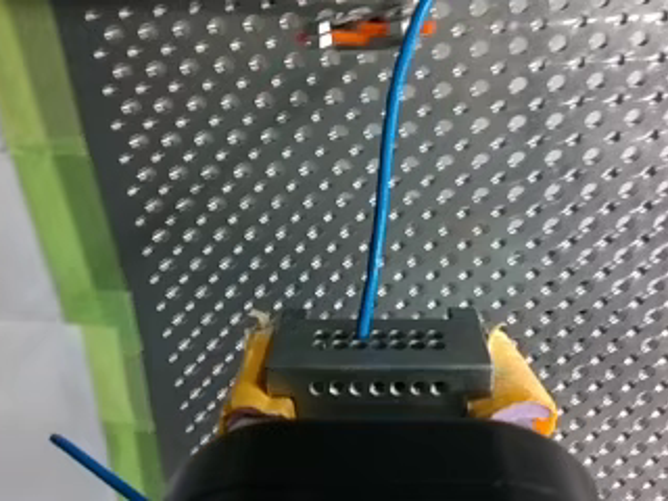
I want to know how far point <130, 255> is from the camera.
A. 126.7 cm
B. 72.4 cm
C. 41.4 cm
C. 41.4 cm
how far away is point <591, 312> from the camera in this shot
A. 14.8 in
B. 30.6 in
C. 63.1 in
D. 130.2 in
A. 14.8 in
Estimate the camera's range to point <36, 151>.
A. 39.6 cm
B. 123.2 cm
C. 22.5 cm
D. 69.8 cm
A. 39.6 cm
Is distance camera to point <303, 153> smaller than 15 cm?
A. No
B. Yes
A. No
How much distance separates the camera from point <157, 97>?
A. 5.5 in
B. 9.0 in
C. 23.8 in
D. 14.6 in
D. 14.6 in
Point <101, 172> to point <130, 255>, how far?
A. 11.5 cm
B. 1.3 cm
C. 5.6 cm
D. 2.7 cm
C. 5.6 cm
